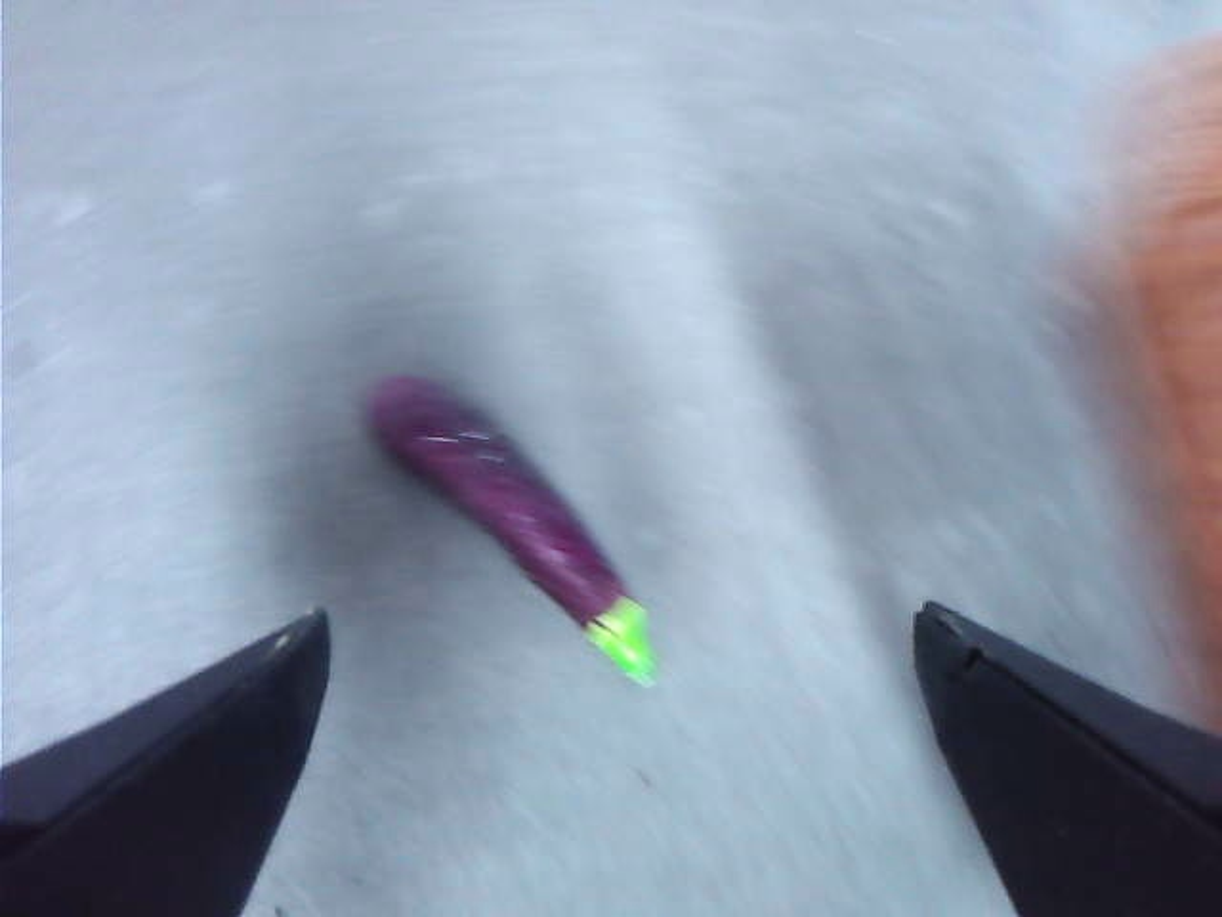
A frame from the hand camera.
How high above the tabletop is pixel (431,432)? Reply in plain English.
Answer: Its height is 38 millimetres.
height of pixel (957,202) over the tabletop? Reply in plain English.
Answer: It's 0 millimetres up.
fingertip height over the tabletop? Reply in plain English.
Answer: The drop is 255 millimetres.
